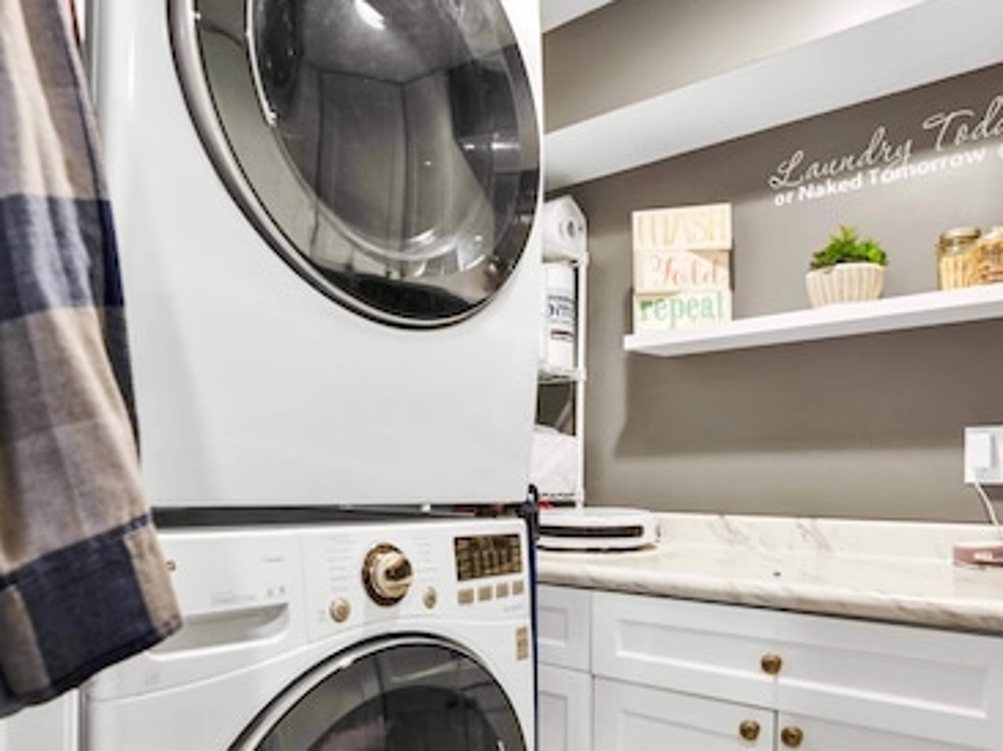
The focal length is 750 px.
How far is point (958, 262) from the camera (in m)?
1.584
